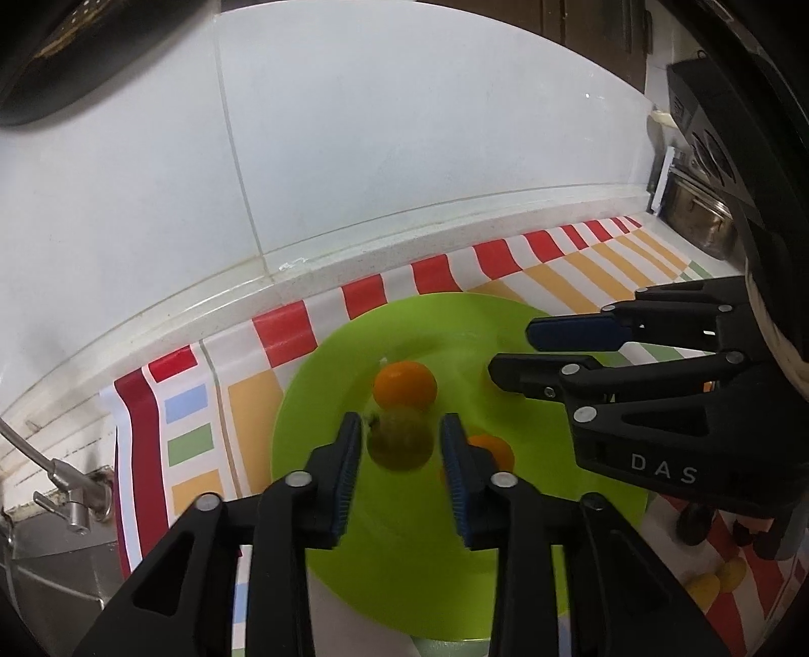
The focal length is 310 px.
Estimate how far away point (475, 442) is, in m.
0.138
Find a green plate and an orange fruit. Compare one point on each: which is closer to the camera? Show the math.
Green plate: pixel (400, 564), depth ≈ 11.5 cm
Orange fruit: pixel (408, 384), depth ≈ 16.5 cm
Comparison: 11.5 < 16.5
Closer to the camera: green plate
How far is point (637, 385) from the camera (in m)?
0.073
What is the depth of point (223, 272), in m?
0.197
